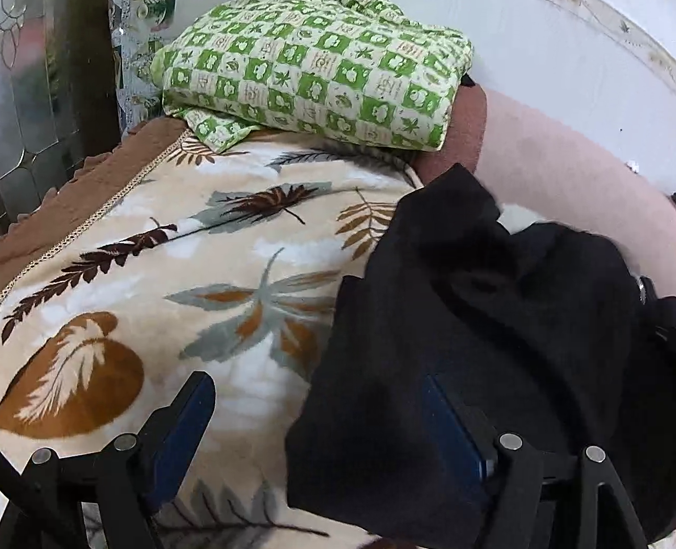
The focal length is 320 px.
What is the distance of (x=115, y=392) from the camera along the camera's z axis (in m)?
0.174

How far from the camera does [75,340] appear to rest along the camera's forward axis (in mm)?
180

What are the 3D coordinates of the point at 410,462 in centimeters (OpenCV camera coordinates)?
(3.6, 9.0, 13.3)

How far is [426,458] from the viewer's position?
131 millimetres

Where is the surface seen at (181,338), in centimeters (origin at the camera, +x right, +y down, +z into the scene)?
(-12.2, 4.9, 22.8)

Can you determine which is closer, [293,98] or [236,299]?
[236,299]

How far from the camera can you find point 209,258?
31.0 cm

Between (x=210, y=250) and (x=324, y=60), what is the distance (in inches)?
11.57

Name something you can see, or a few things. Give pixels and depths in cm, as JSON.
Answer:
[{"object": "black jacket", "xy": [488, 349], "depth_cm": 16.6}]

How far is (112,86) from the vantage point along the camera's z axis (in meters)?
0.615

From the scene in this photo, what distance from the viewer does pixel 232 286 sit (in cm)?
28.4

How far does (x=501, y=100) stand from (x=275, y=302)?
1.802 ft

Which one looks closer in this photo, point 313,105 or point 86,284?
point 86,284

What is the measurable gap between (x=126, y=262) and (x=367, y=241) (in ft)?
0.892

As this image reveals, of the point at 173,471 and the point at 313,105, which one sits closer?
the point at 173,471

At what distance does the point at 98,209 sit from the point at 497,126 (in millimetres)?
620

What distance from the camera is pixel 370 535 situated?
6.19 inches

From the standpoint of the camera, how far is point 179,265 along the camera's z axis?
293 mm
